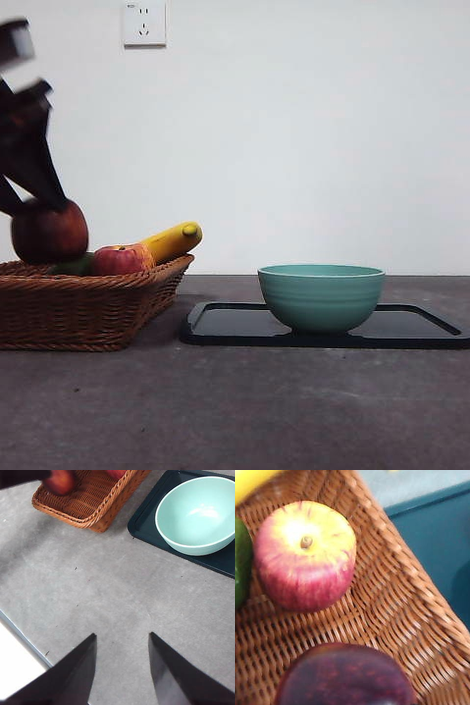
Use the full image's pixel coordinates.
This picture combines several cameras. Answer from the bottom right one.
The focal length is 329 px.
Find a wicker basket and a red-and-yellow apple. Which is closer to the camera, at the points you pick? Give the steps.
Wicker basket: at (412, 618), depth ≈ 23.0 cm
Red-and-yellow apple: at (305, 554), depth ≈ 20.7 cm
Comparison: 20.7 < 23.0
Closer to the camera: red-and-yellow apple
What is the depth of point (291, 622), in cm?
25.7
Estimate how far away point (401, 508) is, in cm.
32.2
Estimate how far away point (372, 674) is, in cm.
11.5
